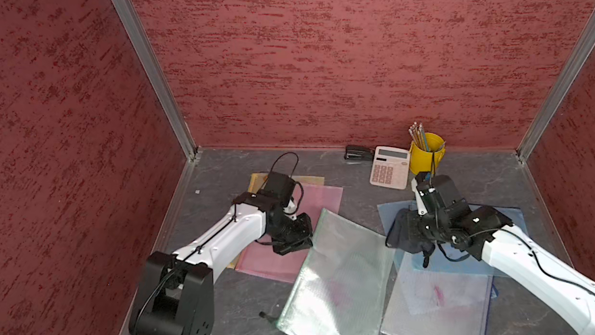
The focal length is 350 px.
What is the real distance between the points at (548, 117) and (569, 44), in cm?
23.8
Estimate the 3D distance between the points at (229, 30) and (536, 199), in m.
1.074
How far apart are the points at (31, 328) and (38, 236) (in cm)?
16.5
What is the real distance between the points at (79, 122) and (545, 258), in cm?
91.8
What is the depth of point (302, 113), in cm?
113.9
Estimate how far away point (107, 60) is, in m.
0.832
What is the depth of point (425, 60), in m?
0.989
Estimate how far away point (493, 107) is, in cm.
111.7
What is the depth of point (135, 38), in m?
0.924
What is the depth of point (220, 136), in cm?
122.8
